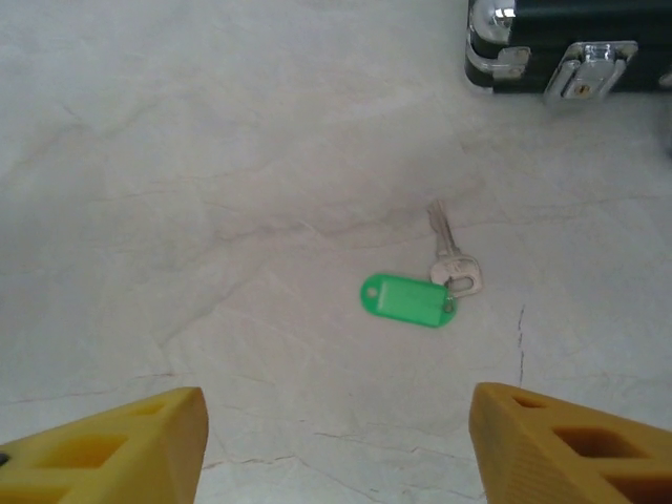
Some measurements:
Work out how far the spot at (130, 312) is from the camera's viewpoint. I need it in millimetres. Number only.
245

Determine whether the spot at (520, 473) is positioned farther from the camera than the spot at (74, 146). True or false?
False

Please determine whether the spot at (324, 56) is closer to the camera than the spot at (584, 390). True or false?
False

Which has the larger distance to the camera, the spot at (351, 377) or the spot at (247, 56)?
spot at (247, 56)

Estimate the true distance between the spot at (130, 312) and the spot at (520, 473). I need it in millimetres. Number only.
232

